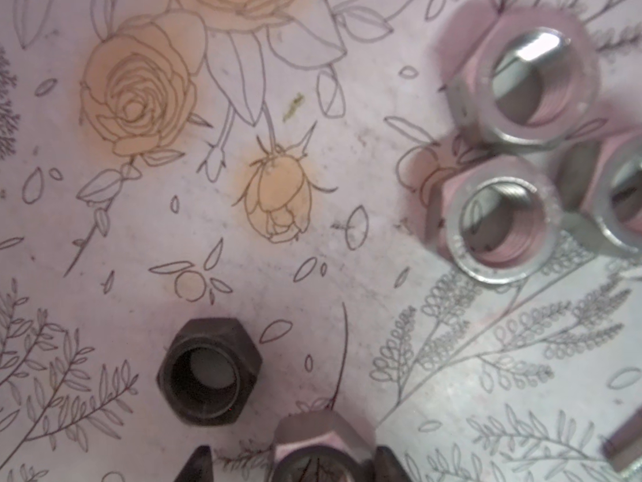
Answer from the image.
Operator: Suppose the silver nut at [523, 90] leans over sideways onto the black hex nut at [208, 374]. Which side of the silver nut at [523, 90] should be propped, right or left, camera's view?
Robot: Left.
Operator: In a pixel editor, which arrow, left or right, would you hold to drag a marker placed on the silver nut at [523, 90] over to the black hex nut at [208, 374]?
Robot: Left.
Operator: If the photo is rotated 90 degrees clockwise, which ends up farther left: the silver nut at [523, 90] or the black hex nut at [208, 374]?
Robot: The black hex nut.
